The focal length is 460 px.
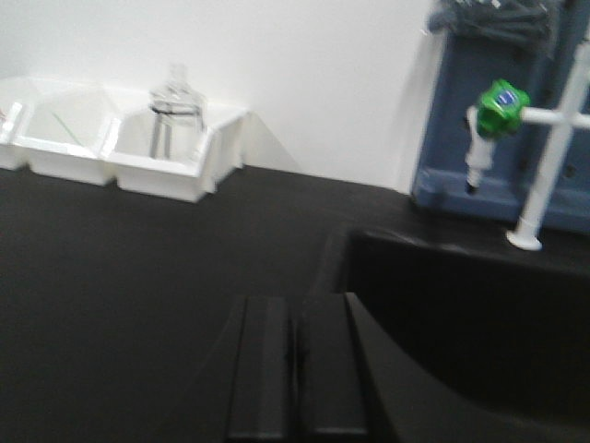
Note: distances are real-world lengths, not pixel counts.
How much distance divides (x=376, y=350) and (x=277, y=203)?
63.2 centimetres

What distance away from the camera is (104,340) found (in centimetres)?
42.9

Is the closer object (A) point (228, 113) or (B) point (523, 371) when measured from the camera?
(B) point (523, 371)

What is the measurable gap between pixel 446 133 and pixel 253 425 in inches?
29.03

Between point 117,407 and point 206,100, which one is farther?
point 206,100

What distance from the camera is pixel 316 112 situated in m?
0.804

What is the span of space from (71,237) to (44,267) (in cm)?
6.8

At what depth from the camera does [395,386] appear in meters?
0.080

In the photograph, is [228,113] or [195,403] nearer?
[195,403]

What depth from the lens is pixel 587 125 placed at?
565 mm

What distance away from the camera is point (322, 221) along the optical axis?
677mm

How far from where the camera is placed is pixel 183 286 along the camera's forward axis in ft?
1.679

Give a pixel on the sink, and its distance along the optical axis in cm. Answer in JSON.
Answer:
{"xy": [461, 314], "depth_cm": 63.7}

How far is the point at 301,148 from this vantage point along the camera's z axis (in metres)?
0.836

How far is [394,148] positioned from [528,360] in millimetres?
385

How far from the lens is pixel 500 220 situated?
0.695 m

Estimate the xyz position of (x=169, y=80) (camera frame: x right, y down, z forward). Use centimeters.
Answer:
(-23.2, -23.4, 84.2)

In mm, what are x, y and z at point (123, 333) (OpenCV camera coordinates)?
(-164, 121, 439)
